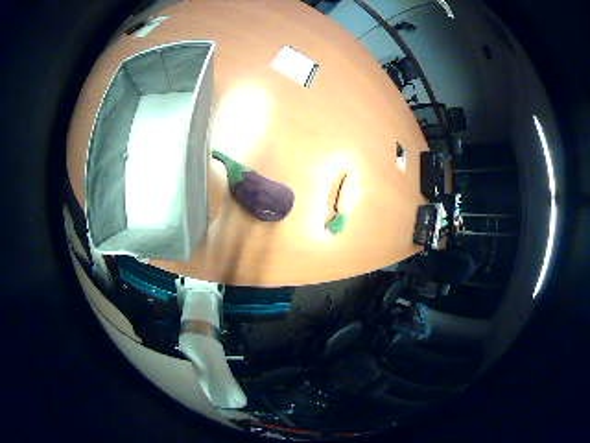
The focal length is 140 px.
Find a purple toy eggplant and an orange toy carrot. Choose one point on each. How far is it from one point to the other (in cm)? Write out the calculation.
Purple toy eggplant: at (260, 192), depth ≈ 25.2 cm
Orange toy carrot: at (338, 196), depth ≈ 45.3 cm
Offset across the image ≈ 18.7 cm
Depth offset = 45.3 - 25.2 = 20.1 cm
Straight-line distance = √(offset across the image² + depth offset²) = √(18.7² + 20.1²) = 27.5 cm
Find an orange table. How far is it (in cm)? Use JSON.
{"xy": [305, 120], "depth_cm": 40.0}
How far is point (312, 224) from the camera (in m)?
0.411
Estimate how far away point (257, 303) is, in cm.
33.9
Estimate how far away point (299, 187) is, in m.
0.388
